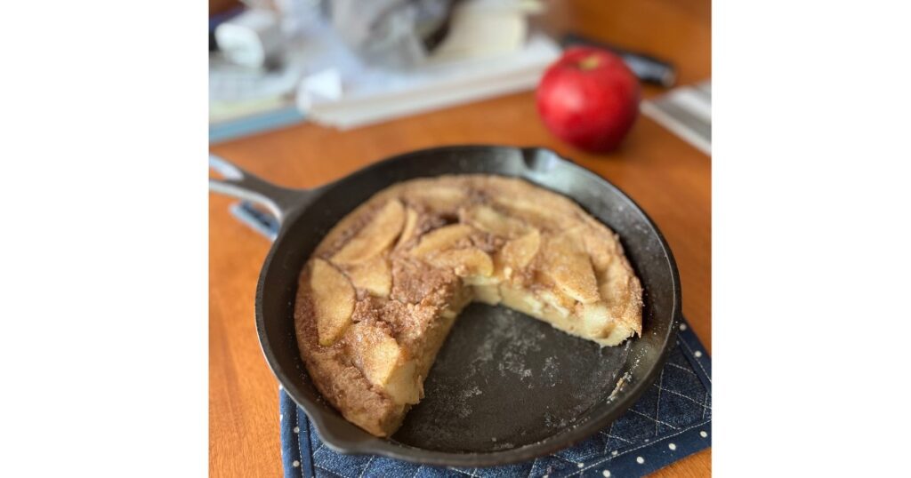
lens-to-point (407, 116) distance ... 0.766 metres
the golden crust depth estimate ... 0.535 metres
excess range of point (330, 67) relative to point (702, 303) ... 0.229 metres
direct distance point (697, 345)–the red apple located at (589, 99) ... 0.235 metres
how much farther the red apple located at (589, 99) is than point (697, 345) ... 0.145 metres
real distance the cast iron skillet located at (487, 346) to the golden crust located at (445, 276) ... 0.053 metres
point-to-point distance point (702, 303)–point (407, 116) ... 0.337 metres
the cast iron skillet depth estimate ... 0.526 metres
